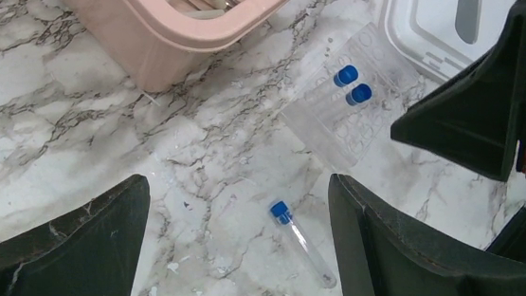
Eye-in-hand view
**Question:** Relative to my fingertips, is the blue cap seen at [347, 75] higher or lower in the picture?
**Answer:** higher

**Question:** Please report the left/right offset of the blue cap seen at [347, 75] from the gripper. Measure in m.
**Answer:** 0.073 to the right

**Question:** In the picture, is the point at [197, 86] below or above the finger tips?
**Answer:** above

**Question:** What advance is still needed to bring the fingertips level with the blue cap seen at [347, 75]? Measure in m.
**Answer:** 0.147

